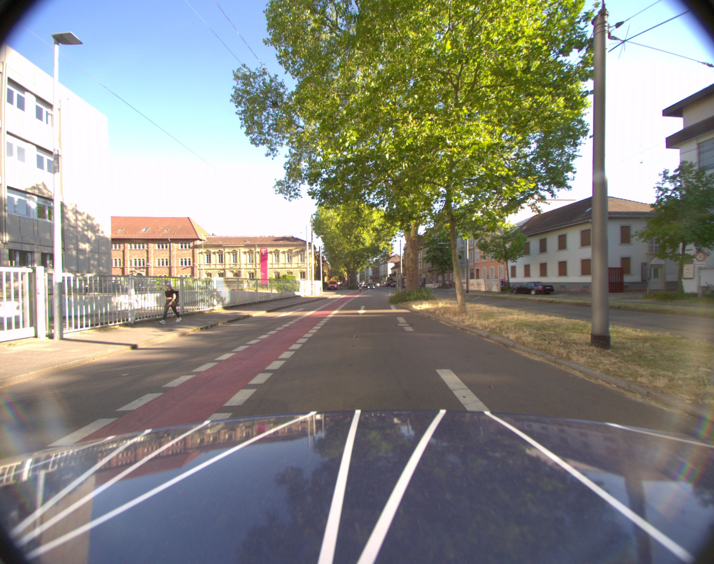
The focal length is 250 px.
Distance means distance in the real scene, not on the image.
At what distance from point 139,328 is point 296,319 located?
5985 millimetres

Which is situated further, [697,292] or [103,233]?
[103,233]

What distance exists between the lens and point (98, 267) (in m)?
28.7

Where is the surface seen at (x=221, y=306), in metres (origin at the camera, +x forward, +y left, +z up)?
(15.87, 8.67, -1.40)

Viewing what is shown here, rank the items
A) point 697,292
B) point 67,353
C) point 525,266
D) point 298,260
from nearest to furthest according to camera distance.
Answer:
1. point 67,353
2. point 697,292
3. point 525,266
4. point 298,260

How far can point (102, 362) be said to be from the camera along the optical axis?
19.7 feet

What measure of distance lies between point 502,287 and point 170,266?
62.4 metres

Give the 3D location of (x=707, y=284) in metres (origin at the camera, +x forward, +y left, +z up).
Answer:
(18.80, -26.21, -0.01)

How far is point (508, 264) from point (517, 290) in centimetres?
496

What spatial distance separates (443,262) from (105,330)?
5080 centimetres

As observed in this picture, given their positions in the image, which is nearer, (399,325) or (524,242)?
(399,325)

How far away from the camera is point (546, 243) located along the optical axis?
33.0m

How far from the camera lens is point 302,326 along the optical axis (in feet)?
32.8

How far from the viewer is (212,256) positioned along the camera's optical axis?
5370 cm

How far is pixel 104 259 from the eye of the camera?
29476 millimetres

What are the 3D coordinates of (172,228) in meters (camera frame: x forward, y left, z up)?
(54.87, 40.72, 12.33)

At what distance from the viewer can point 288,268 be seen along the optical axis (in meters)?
54.9

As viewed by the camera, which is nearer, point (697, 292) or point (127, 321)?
point (127, 321)

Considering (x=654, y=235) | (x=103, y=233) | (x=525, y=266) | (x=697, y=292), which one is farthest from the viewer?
(x=525, y=266)

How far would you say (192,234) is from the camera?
5368cm

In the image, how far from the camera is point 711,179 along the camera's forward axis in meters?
15.5

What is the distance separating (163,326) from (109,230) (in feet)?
102

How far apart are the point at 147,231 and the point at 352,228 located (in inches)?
2179
